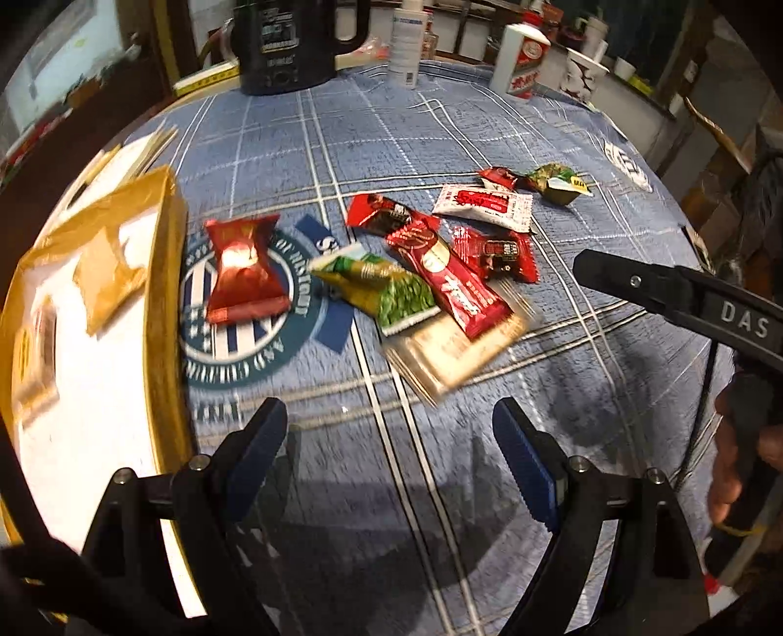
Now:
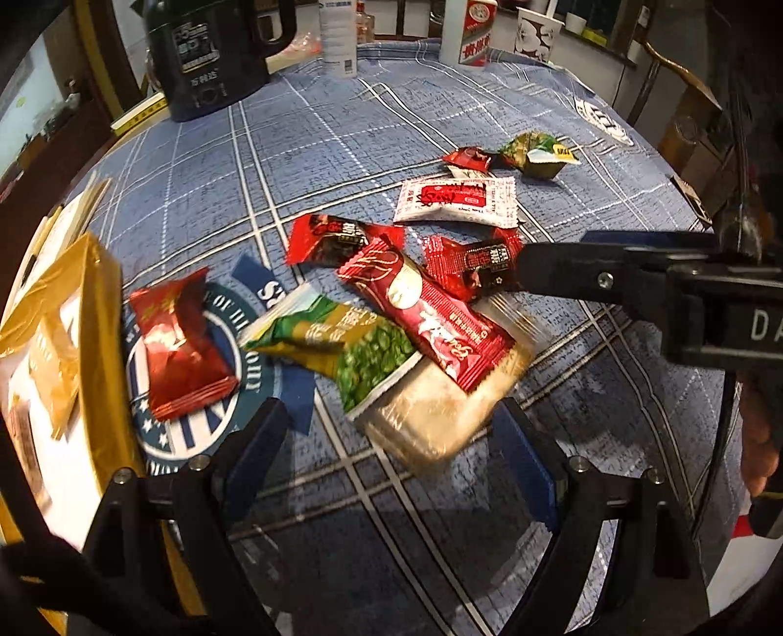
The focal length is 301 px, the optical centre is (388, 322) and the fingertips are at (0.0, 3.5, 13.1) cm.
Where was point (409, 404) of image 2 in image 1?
[426, 340]
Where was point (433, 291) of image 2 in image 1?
[456, 264]
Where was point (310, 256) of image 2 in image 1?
[365, 223]
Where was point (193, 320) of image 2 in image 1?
[263, 250]
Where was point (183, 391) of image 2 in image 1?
[243, 300]
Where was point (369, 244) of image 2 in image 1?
[412, 223]
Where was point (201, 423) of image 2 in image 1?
[248, 333]
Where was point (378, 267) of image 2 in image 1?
[417, 239]
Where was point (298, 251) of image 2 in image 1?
[355, 218]
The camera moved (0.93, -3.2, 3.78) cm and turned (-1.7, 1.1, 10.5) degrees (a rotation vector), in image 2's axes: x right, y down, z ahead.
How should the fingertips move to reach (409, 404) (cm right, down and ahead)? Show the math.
Match in image 1: (426, 340)
Lens distortion: small
Without the rotation = (426, 340) rotated by (1.7, -1.1, -10.5) degrees = (422, 324)
Shift in y = 324 - 404 = -80 px
Pixels from centre = 324 - 322 = 2 px
Depth = (focal length × move down - pixels from centre × move ahead) / shift = (301 × (-3.2) - 2 × 3.78) / (-80) = (-963.2 - 7.56) / (-80) = -970.76 / (-80) = 12.1 cm
Right of the camera = (x - centre x) × depth / focal length = (409 - 388) × 12.1 / 301 = 0.8 cm
Down from the camera = (y - centre y) × depth / focal length = (404 - 322) × 12.1 / 301 = 3.3 cm
Offset = (right, down, depth) - fingertips = (0.8, 3.3, 12.1) - (0.0, 3.5, 13.1) = (0.8, -0.2, -1.0) cm
Between the fingers? yes
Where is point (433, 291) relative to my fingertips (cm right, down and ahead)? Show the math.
Match in image 1: (456, 264)
Lens distortion: small
Without the rotation = (456, 264) rotated by (1.7, -1.1, -10.5) degrees = (438, 244)
Shift in y = 244 - 291 = -47 px
Pixels from centre = 244 - 322 = -78 px
Depth = (focal length × move down - pixels from centre × move ahead) / shift = (301 × (-3.2) - (-78) × 3.78) / (-47) = (-963.2 - (-294.84)) / (-47) = -668.36 / (-47) = 14.2 cm
Right of the camera = (x - centre x) × depth / focal length = (433 - 388) × 14.2 / 301 = 2.1 cm
Down from the camera = (y - centre y) × depth / focal length = (291 - 322) × 14.2 / 301 = -1.5 cm
Offset = (right, down, depth) - fingertips = (2.1, -1.5, 14.2) - (0.0, 3.5, 13.1) = (2.1, -5.0, 1.1) cm
Between the fingers? no
